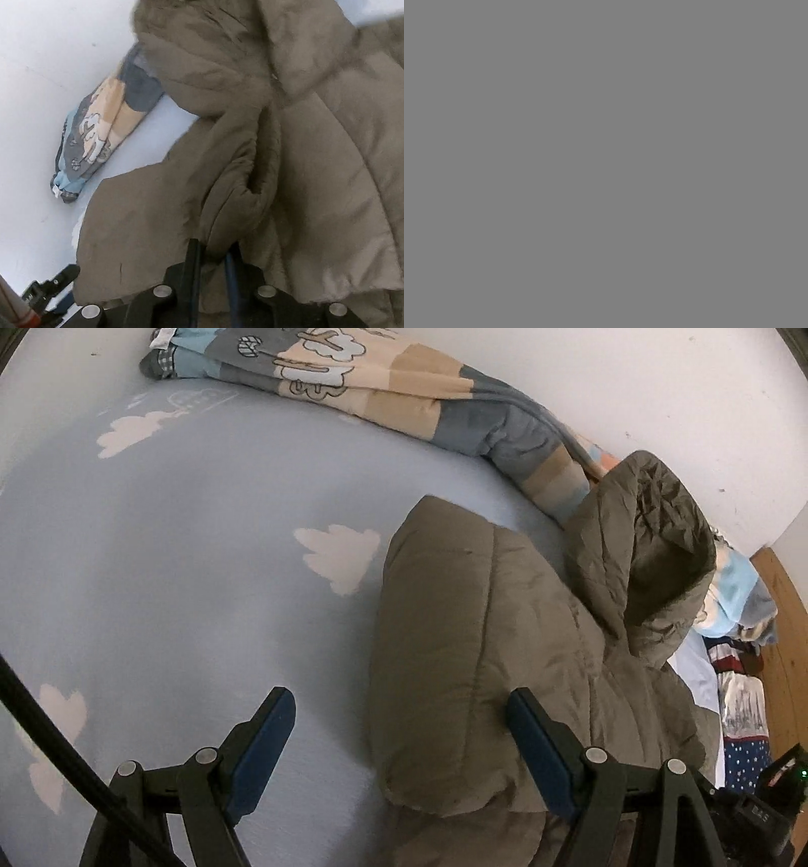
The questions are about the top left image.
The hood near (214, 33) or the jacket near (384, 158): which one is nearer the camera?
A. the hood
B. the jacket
B.
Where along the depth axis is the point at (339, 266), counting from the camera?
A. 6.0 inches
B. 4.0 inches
B.
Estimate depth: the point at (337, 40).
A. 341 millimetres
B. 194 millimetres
B.
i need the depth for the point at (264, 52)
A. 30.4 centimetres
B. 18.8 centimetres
A.
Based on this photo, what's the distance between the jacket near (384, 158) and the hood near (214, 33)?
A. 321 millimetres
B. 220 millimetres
A.
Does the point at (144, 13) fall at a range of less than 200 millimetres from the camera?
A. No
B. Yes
A.
